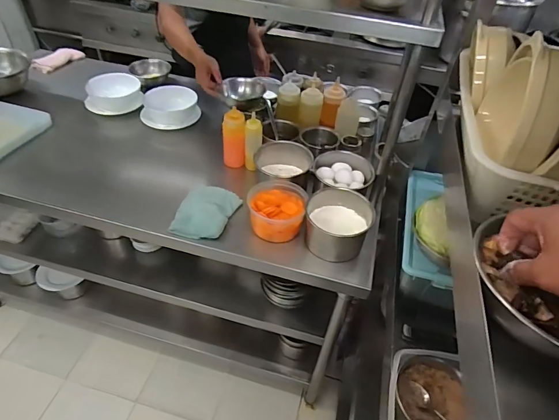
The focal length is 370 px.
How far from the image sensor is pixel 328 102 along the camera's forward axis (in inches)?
44.70

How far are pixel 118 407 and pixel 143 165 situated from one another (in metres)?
0.95

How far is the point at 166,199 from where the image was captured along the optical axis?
54.18 inches

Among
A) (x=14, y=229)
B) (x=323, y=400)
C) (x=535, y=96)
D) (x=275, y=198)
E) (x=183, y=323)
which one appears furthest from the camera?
(x=183, y=323)

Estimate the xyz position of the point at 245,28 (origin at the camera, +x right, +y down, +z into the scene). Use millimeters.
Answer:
(-142, -762, 1568)

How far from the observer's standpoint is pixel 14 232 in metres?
1.26

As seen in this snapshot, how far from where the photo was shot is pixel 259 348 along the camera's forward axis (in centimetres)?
168.5

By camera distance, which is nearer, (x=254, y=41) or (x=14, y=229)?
(x=14, y=229)

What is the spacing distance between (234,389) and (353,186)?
3.099 feet

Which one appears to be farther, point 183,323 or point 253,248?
point 183,323

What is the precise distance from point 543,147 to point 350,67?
6.446 feet

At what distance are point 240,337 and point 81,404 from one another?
650 mm

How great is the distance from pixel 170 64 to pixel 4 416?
4.726 ft

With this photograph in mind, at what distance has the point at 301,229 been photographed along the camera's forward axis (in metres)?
0.93

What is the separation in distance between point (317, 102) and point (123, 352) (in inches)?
47.12

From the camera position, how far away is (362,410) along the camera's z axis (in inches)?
34.41

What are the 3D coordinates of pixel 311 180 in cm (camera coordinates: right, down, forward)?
(8.7, -8.0, 100.9)

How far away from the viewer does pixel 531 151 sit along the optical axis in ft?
1.33

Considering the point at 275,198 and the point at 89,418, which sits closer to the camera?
the point at 275,198

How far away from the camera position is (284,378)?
56.46 inches

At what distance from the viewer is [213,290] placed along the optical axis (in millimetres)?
1407

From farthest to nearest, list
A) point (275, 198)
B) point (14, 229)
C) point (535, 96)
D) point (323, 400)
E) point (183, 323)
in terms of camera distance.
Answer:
point (183, 323), point (323, 400), point (14, 229), point (275, 198), point (535, 96)

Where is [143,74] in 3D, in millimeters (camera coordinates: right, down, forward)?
(-518, -518, 1423)
